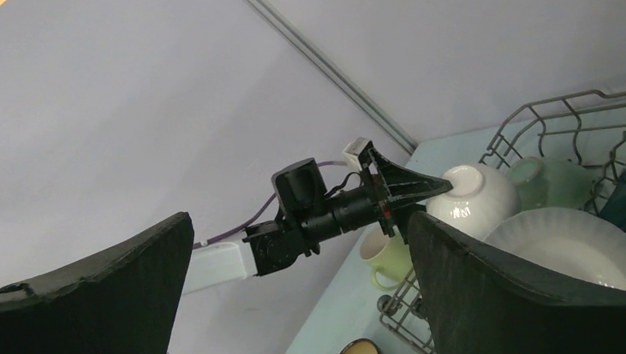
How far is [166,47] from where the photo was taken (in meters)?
0.841

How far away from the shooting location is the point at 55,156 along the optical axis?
0.745 metres

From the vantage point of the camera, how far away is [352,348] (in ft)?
1.999

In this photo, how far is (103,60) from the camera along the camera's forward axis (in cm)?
78.8

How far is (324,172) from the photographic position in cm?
97.2

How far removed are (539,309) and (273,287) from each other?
890 millimetres

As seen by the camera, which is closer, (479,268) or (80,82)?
(479,268)

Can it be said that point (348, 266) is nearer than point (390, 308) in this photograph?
No

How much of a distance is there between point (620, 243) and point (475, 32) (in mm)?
428

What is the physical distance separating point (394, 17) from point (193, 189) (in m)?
0.569

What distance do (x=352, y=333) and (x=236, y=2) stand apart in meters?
0.811

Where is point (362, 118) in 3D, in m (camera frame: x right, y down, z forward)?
(0.137, -0.163, 1.029)

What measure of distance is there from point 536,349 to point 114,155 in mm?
866

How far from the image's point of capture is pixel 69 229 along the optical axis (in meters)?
0.749

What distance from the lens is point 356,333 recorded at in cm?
71.0

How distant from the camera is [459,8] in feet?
2.059

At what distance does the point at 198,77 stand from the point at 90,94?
0.235m

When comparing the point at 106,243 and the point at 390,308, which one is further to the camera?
the point at 106,243

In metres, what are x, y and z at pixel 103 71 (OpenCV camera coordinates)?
(-0.461, -0.232, 0.787)

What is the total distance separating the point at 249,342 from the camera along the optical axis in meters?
0.884

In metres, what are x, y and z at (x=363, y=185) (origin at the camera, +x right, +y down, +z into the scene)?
(0.072, 0.013, 0.532)

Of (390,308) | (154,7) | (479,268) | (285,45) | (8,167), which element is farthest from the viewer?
(285,45)

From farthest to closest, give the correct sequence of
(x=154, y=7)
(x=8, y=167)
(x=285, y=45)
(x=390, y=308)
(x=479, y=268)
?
(x=285, y=45) → (x=154, y=7) → (x=8, y=167) → (x=390, y=308) → (x=479, y=268)
